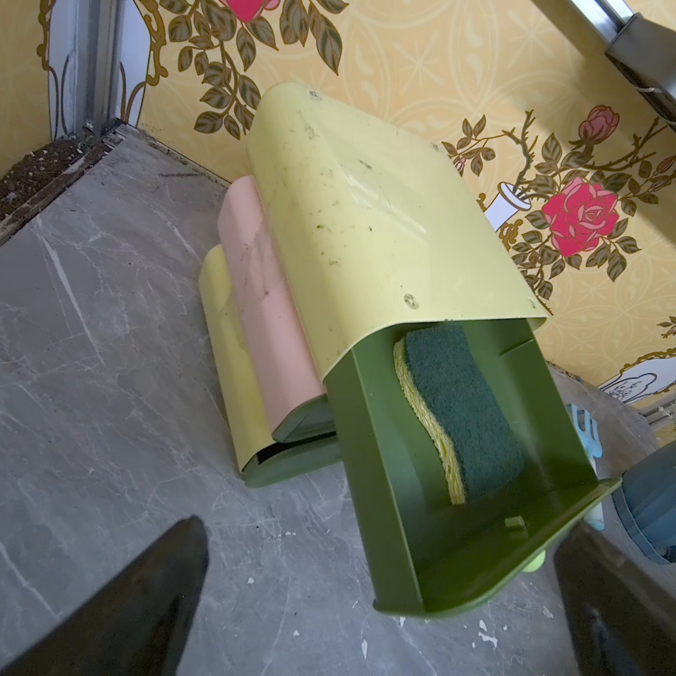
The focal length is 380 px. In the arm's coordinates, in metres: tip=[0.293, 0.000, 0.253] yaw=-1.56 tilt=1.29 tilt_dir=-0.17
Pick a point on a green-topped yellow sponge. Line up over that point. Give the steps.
Green-topped yellow sponge: pixel (466, 410)
Where the gripper would land: (176, 649)
Error right in the picture ≈ 0.117 m
Error up in the picture ≈ 0.111 m
Picture right, in the arm's axes = (cos(yaw), sin(yaw)) = (cos(-1.56), sin(-1.56)) = (0.011, -1.000)
Picture up, in the arm's axes = (-sin(yaw), cos(yaw)) = (1.000, 0.011)
Move = error right × picture right + error up × picture up = 0.117 × (0.011, -1.000) + 0.111 × (1.000, 0.011) = (0.112, -0.116) m
New position = tip + move = (0.293, 0.000) + (0.112, -0.116) = (0.405, -0.116) m
Length of the move = √(0.112² + (-0.116)²) = 0.161 m
Already lined up (within 0.02 m)? 0.161 ≥ 0.02, so no
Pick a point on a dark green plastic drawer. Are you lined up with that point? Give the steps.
Dark green plastic drawer: pixel (374, 468)
Where the gripper would land: (176, 649)
Error right in the picture ≈ 0.038 m
Error up in the picture ≈ 0.050 m
Picture right, in the arm's axes = (cos(yaw), sin(yaw)) = (cos(-1.56), sin(-1.56)) = (0.011, -1.000)
Picture up, in the arm's axes = (-sin(yaw), cos(yaw)) = (1.000, 0.011)
Move = error right × picture right + error up × picture up = 0.038 × (0.011, -1.000) + 0.050 × (1.000, 0.011) = (0.050, -0.037) m
New position = tip + move = (0.293, 0.000) + (0.050, -0.037) = (0.343, -0.037) m
Length of the move = √(0.050² + (-0.037)²) = 0.062 m
Lined up (within 0.02 m)? 0.062 ≥ 0.02, so no
